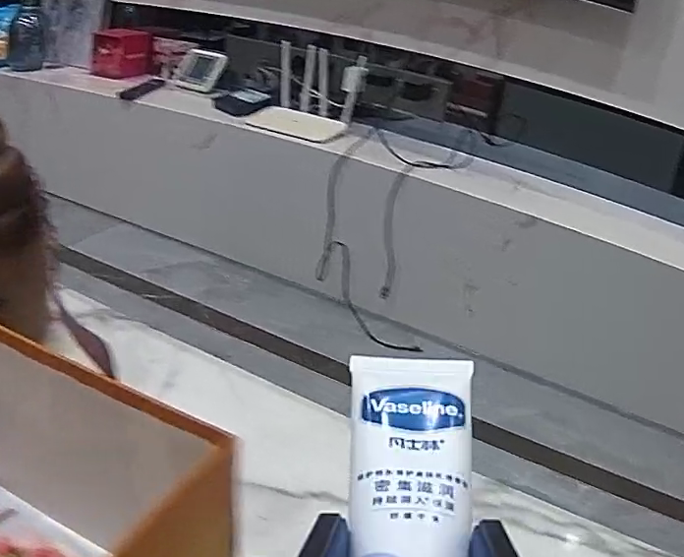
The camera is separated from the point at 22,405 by 0.34 m.
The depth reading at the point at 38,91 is 1.75 m.
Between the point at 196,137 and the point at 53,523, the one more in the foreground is the point at 53,523.
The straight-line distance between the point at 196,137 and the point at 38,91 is 0.55 m.
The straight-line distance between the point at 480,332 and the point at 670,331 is 0.35 m.
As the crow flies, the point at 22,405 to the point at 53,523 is 0.07 m.
